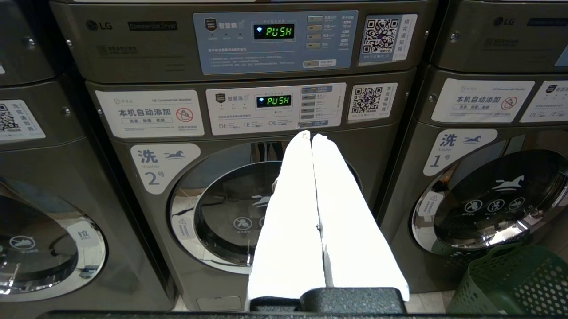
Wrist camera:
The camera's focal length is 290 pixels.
Of the spot at <30, 29> and the laundry basket at <515, 283>, the one sitting further away is the laundry basket at <515, 283>.
Depth-wise, the spot at <494, 237> exceeds the spot at <480, 37> by 429 millimetres.
Between the laundry basket at <515, 283> and the spot at <291, 25>, the distance is 1391 millimetres.
The estimated depth of the spot at <422, 283> from the camera is 1172 millimetres.
The distance of the spot at <494, 237> from the spot at <478, 58> is about 697 millimetres.
